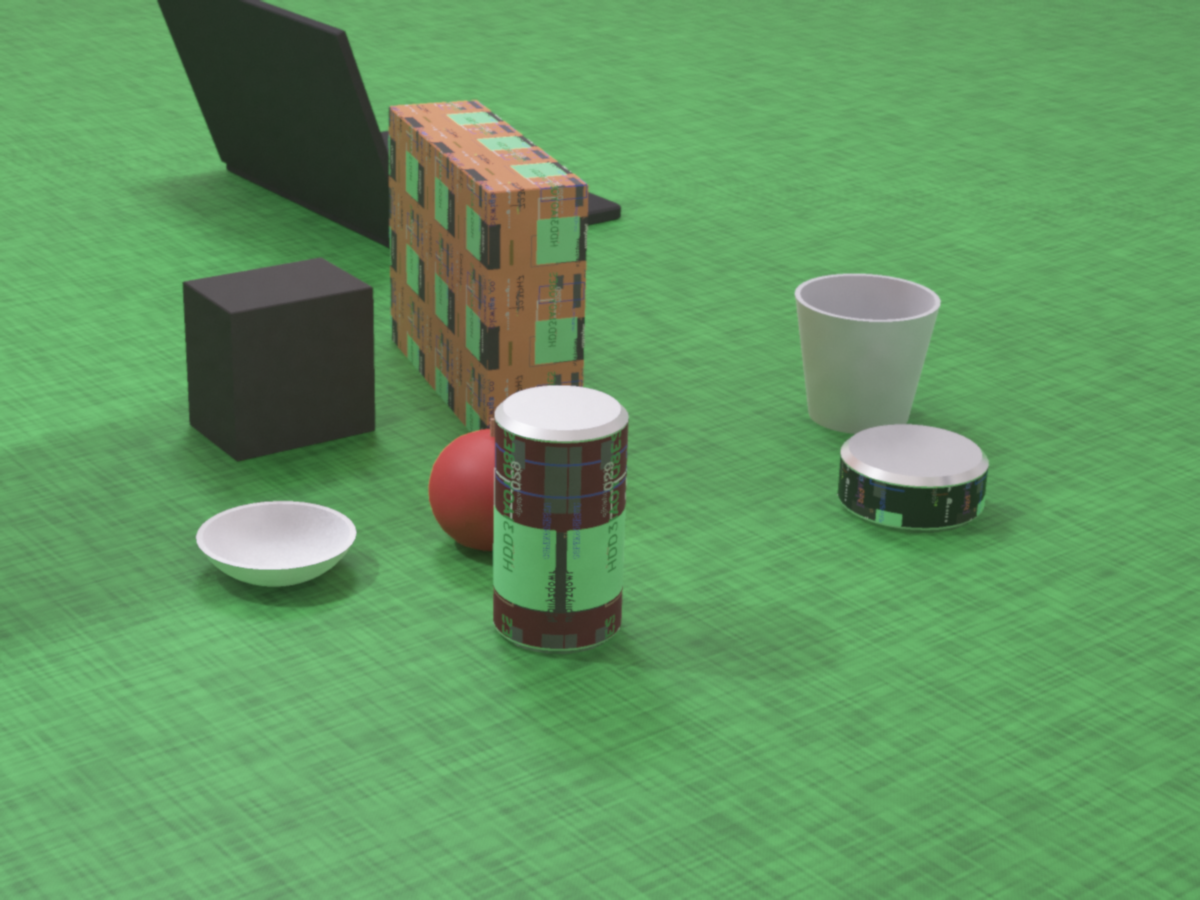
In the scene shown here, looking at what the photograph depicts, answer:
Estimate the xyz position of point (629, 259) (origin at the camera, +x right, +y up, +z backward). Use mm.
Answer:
(23, 147, -1682)

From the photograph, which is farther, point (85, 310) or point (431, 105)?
point (85, 310)

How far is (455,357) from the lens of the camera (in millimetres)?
1365

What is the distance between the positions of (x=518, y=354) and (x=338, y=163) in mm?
429

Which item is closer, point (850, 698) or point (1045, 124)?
point (850, 698)

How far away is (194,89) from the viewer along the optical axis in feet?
6.008

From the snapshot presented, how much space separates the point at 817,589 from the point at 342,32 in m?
0.615

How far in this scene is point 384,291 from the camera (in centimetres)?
159.7

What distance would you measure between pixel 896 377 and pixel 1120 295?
35.6 centimetres

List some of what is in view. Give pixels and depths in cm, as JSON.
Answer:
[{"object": "can", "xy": [559, 518], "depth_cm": 106.1}]

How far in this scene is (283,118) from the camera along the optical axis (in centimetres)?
171.4

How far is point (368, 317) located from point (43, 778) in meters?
0.428

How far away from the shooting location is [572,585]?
3.531 feet

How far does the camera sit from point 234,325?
127.0cm

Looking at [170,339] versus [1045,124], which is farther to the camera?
[1045,124]

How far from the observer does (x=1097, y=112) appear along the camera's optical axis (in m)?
2.149

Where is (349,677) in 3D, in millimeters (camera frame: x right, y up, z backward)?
(-123, -111, -1067)

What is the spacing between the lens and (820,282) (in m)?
1.399
